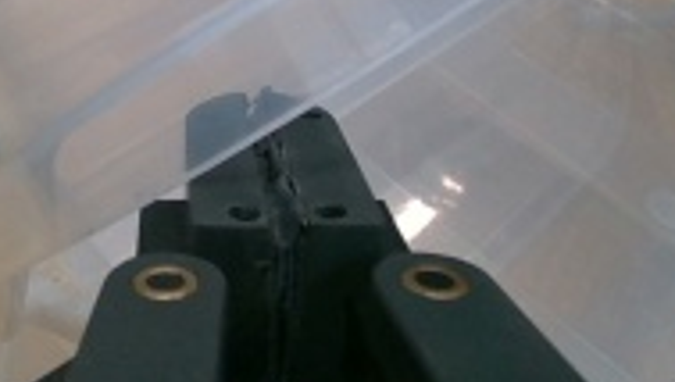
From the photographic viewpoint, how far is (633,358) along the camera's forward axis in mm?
368

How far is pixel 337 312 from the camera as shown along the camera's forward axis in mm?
85

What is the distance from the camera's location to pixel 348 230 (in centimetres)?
8.2

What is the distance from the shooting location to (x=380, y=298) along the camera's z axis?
0.075m

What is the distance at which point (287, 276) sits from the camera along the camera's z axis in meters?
0.085

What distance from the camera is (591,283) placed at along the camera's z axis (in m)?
0.382

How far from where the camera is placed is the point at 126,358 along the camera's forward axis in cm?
6.3

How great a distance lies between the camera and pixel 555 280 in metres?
0.377
